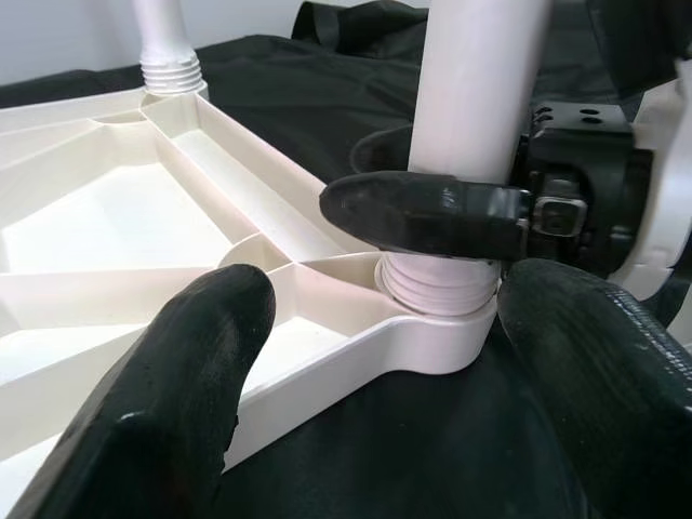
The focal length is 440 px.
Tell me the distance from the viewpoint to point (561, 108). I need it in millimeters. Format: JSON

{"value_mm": 148}

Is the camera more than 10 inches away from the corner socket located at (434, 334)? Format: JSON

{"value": false}

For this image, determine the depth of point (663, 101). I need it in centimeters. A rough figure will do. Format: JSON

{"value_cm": 11}

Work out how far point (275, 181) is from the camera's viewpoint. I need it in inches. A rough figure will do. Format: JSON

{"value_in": 11}

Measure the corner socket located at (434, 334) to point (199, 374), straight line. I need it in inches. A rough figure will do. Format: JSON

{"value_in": 4}

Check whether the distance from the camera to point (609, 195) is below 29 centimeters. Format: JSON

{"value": true}

